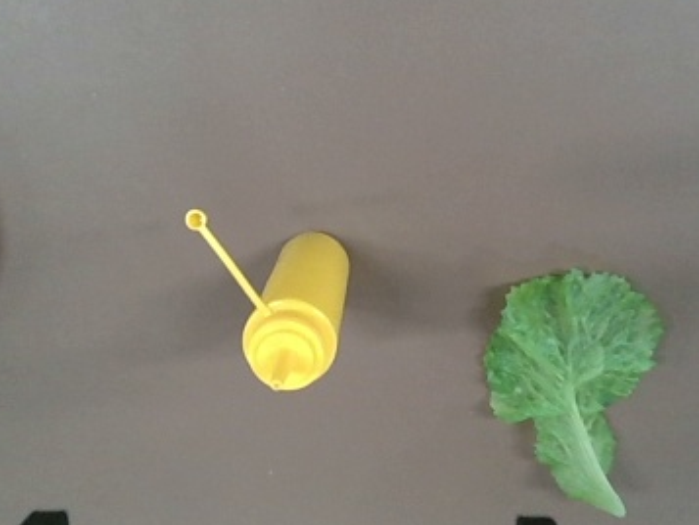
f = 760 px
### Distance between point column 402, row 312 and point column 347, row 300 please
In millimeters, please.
38

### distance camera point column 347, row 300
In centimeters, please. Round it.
51

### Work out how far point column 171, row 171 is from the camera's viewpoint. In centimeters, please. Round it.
49

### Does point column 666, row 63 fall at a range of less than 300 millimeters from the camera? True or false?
False.

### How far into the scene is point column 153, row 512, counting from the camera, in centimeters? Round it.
57

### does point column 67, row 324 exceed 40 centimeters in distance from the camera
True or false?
True.

